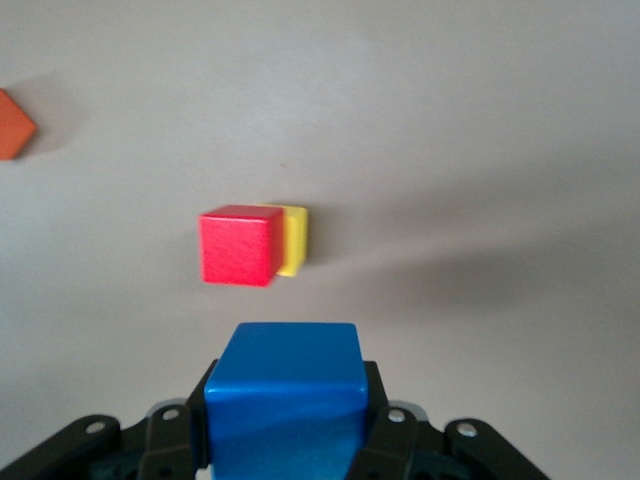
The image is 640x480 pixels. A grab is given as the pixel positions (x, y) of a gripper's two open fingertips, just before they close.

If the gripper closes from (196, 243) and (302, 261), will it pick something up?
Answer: Yes

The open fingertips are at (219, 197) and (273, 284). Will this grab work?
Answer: Yes

